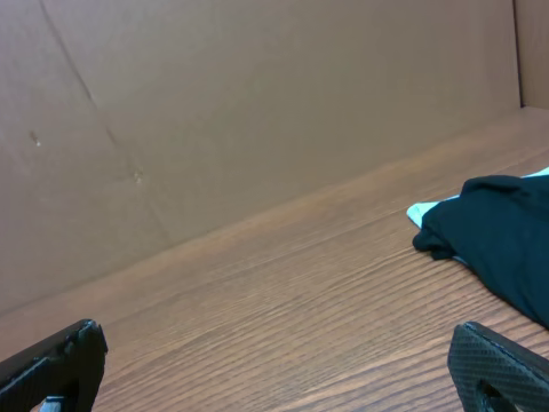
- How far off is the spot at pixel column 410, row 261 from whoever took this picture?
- 15.7 in
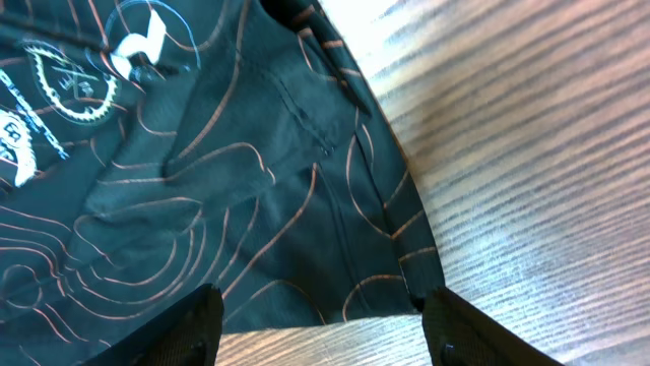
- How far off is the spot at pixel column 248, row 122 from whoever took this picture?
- 5.2 in
